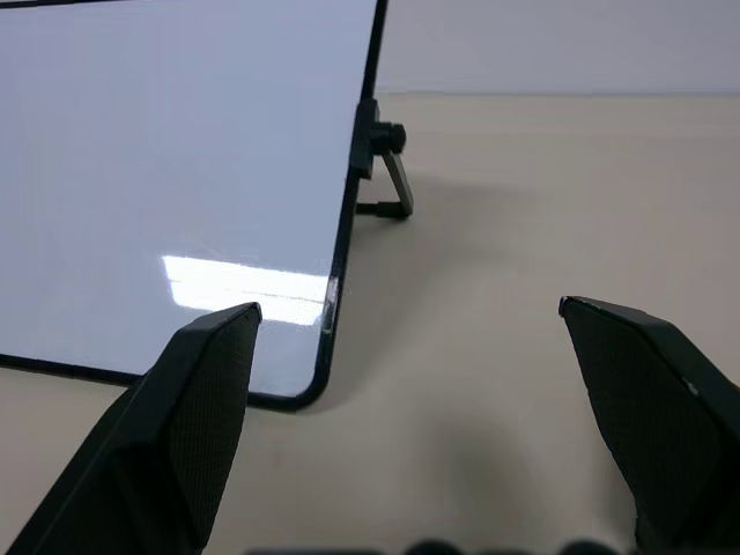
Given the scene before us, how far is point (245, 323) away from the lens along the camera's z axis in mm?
96

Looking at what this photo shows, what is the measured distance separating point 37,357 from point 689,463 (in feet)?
0.72

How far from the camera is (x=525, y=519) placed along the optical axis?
146 millimetres

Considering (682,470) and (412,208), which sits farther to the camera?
(412,208)

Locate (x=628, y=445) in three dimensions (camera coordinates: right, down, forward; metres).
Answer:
(0.046, 0.029, 0.078)

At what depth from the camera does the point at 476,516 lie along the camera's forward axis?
0.485 ft

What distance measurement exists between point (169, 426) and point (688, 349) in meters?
0.08

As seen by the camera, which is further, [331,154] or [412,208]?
[412,208]

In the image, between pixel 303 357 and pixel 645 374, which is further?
pixel 303 357

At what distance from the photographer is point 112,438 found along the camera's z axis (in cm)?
5.9

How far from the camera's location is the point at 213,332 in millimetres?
76

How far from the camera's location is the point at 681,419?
0.07m

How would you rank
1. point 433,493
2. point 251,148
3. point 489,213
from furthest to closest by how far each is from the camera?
point 489,213 → point 251,148 → point 433,493

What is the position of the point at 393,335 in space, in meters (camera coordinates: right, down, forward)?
(0.014, 0.027, 0.209)

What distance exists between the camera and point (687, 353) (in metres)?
0.07

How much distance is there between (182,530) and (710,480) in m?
0.07

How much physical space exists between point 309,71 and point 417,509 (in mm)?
187

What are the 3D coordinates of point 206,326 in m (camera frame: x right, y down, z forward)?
(-0.027, 0.009, 0.079)

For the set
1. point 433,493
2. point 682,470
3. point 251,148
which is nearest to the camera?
point 682,470

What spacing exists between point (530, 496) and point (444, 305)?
0.300 ft

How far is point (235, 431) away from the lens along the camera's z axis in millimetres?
88

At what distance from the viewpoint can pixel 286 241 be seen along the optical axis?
19.0 centimetres
